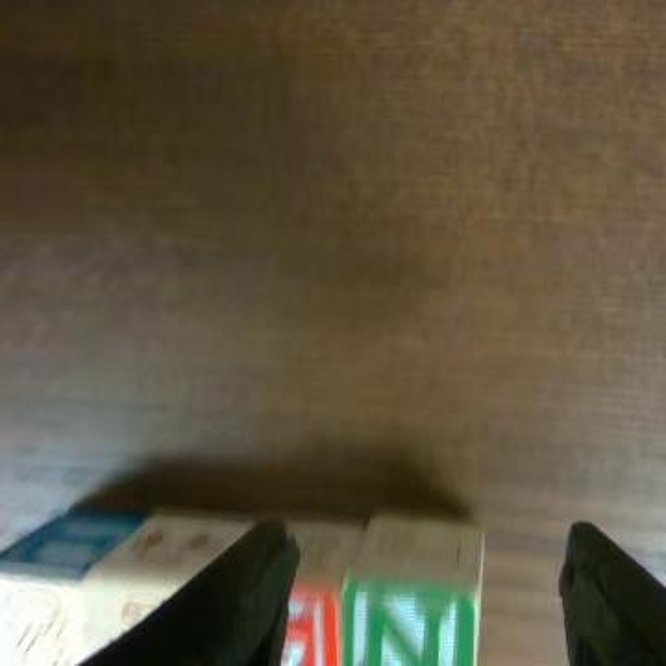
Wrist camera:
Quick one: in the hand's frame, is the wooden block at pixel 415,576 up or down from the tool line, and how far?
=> Down: 34 millimetres
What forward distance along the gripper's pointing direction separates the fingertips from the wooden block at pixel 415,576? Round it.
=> ~1 inch
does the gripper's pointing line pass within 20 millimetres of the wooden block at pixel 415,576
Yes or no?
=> No
